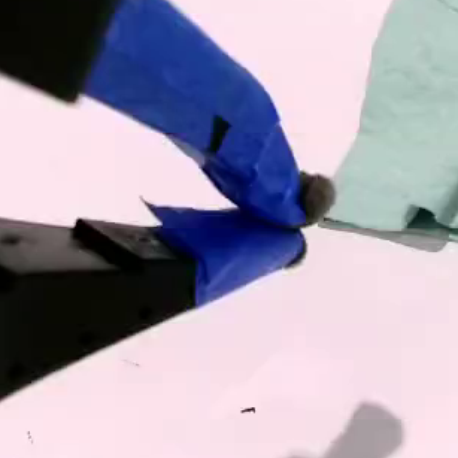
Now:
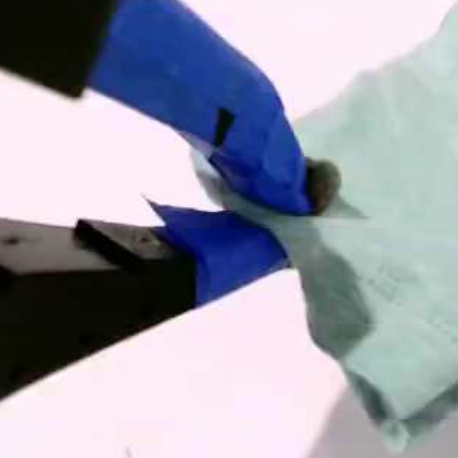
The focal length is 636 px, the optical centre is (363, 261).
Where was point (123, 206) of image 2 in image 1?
[35, 169]
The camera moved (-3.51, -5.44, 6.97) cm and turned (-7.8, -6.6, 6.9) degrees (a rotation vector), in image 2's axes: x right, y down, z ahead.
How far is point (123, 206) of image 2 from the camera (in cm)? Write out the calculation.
Match in image 1: (35, 169)
Lens distortion: too large to triangulate
Estimated depth ≈ 27.3 cm
